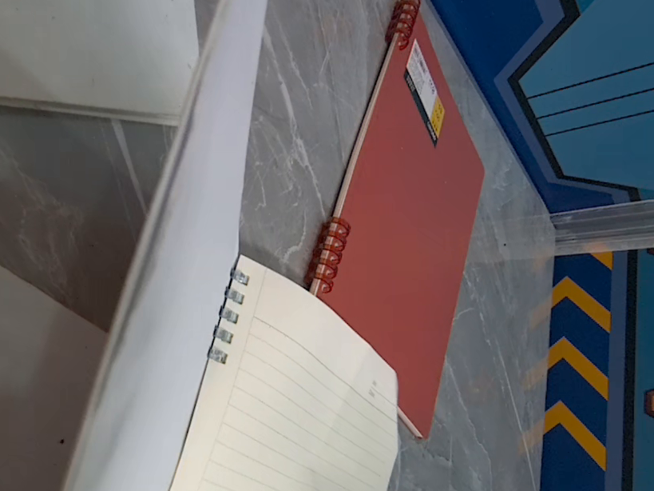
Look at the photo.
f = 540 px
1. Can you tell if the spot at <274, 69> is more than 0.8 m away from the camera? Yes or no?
No
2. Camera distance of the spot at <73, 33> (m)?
It's 0.193 m away.
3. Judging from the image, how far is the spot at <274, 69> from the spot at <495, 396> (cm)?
Just about 40.4 cm.
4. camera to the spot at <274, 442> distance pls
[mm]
Around 281 mm.
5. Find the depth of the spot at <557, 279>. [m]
Its depth is about 0.871 m.
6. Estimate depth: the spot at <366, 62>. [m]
Looks like 0.408 m.
